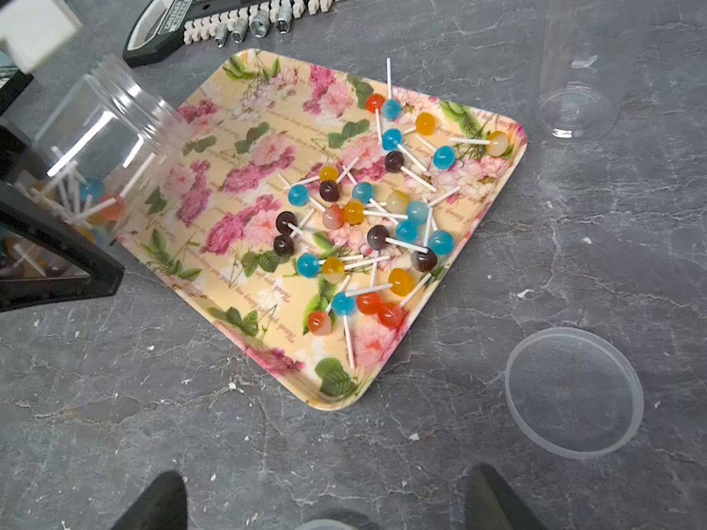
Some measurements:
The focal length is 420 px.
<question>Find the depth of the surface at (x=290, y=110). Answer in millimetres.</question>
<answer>363</answer>
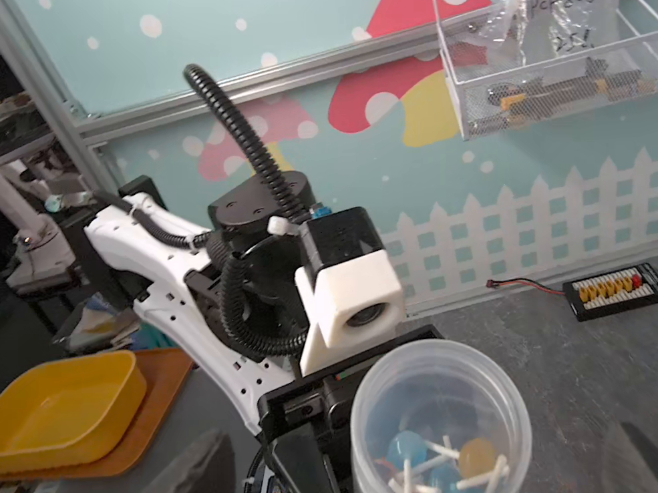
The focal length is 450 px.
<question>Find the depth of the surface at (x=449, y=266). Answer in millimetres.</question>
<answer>818</answer>
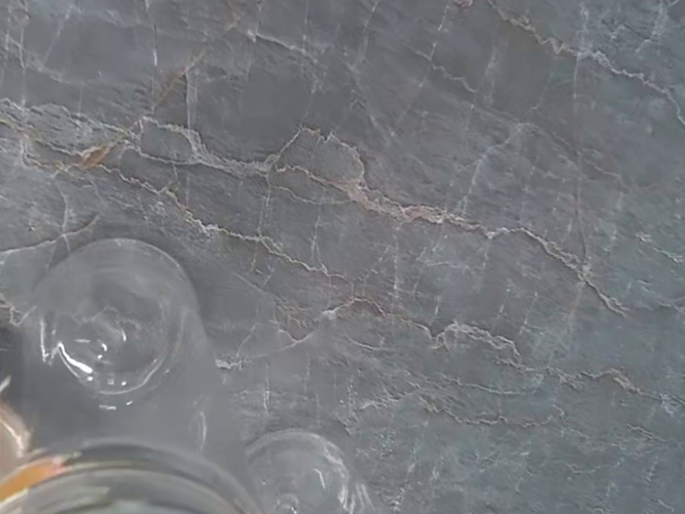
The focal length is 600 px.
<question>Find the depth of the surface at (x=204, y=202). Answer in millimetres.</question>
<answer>190</answer>
